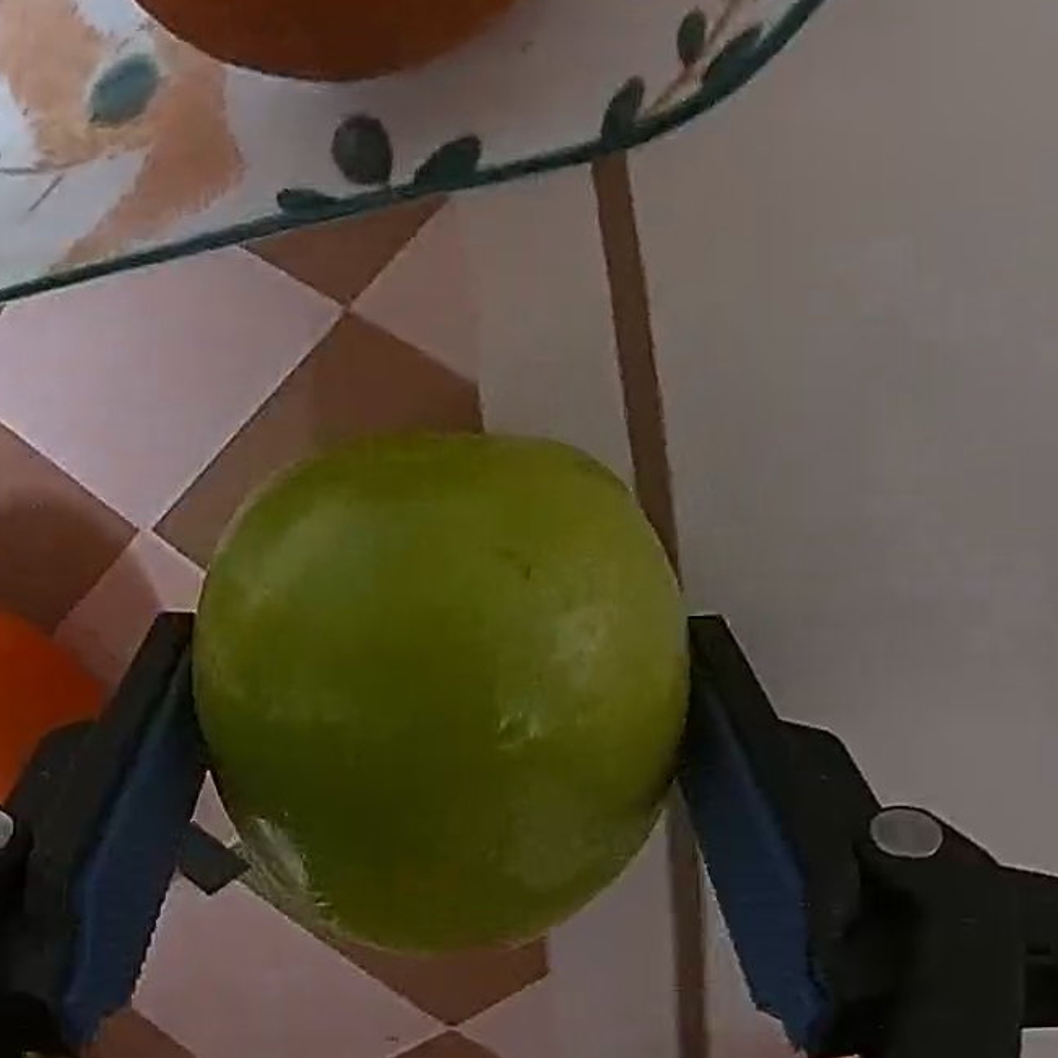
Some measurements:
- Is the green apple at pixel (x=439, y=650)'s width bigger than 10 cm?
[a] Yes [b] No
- b
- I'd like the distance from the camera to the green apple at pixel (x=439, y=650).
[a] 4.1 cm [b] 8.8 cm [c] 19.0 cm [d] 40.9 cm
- b
